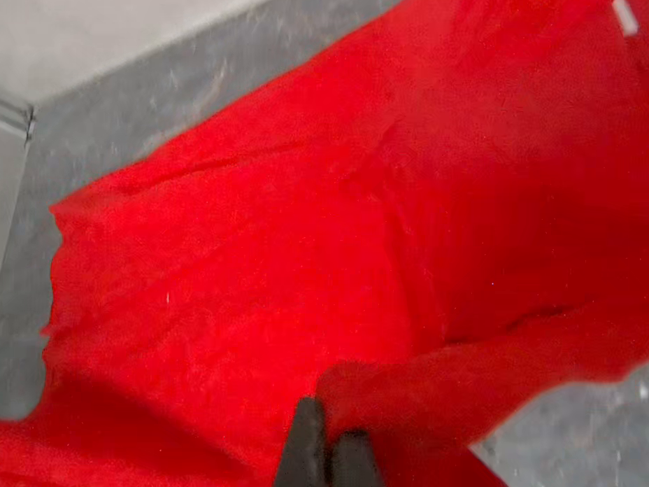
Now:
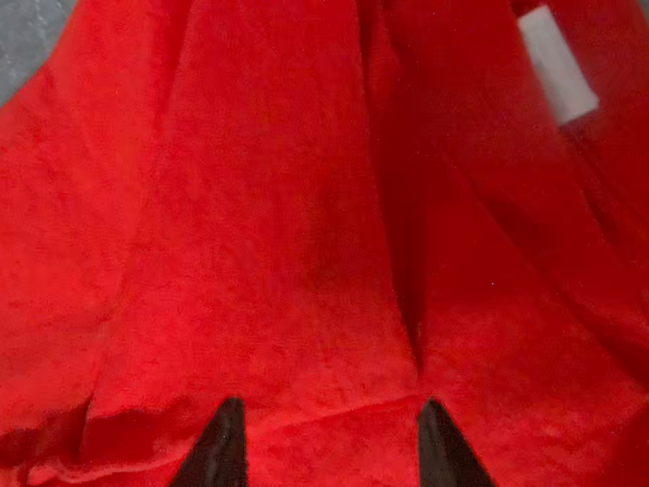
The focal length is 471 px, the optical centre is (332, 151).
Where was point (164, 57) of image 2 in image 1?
[463, 3]
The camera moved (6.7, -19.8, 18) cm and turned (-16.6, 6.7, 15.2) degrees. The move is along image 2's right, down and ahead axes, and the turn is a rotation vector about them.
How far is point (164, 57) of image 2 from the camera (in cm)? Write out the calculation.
Same point in image 1: (463, 3)
Lens distortion: small, but non-square pixels can throw off triangulation
Estimated depth ≈ 14.3 cm
